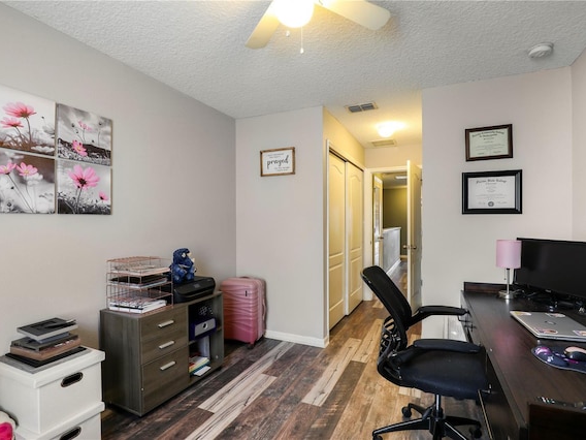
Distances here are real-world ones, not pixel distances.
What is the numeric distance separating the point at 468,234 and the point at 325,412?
5.97 ft

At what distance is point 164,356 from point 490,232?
2692mm

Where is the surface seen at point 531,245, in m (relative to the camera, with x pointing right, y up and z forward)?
(1.65, -0.17, 2.07)

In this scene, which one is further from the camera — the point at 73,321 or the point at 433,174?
the point at 433,174

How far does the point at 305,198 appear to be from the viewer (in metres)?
3.15

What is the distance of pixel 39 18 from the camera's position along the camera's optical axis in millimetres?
1765

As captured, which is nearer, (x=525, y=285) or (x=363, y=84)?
(x=525, y=285)

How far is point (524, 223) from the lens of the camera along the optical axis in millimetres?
2391

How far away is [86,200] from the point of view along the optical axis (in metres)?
2.01

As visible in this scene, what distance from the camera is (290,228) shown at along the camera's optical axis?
323 centimetres

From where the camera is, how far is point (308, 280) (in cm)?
314

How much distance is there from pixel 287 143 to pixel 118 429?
2.72 m

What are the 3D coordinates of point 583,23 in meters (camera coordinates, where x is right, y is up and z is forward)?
(1.72, 1.16, 1.77)

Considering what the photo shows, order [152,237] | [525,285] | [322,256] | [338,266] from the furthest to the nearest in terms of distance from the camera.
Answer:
[338,266]
[322,256]
[152,237]
[525,285]

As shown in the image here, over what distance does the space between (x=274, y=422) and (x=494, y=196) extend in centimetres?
238

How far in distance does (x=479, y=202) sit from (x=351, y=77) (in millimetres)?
1490

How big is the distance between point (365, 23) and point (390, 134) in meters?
2.42

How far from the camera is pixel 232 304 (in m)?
3.13

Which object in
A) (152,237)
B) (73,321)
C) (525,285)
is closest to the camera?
(73,321)

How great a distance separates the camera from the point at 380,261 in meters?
5.58

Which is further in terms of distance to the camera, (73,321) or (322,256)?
(322,256)

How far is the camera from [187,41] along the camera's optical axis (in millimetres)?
1984

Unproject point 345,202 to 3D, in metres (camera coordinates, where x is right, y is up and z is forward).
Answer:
(0.69, 0.23, 3.95)
